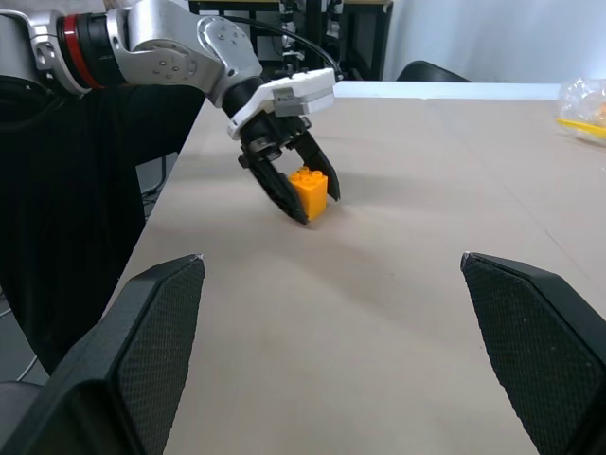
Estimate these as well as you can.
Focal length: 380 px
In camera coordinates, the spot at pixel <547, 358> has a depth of 2.7 inches.
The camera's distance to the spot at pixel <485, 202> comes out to 15.0 inches.
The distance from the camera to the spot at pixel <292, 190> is 12.9 inches.
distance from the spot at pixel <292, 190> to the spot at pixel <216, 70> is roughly 4.8 inches
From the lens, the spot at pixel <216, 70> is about 12.6 inches away.
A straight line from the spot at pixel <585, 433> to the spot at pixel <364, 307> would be 7.9 inches long.
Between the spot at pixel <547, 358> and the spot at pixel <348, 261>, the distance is 9.2 inches.
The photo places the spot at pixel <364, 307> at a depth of 10.3 inches.
